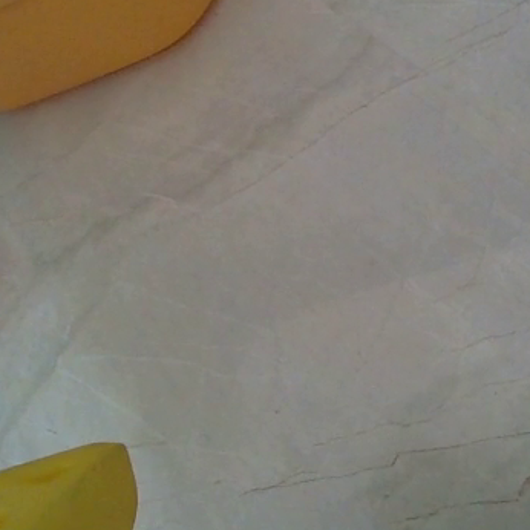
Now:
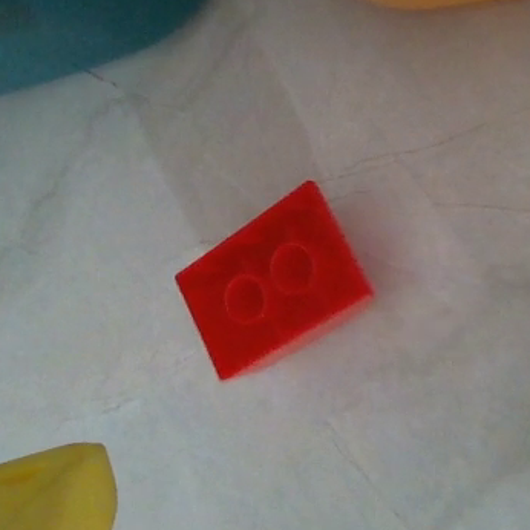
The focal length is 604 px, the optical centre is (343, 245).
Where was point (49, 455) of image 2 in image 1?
on the gripper
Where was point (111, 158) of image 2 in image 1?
out of view
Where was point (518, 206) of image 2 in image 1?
[52, 215]
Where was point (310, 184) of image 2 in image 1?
out of view
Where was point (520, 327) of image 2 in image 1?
[50, 287]
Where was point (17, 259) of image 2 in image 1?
out of view
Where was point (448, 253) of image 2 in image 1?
[15, 252]
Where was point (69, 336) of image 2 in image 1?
out of view
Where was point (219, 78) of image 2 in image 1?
out of view
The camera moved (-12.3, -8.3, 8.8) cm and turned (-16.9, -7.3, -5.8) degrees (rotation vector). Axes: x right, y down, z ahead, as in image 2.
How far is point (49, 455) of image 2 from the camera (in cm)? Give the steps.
Same point in image 1: it moves with the camera, so can't triangulate
Estimated depth ~ 8.4 cm
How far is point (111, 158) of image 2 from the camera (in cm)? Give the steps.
Same point in image 1: out of view, so can't triangulate
Estimated depth ~ 20.5 cm
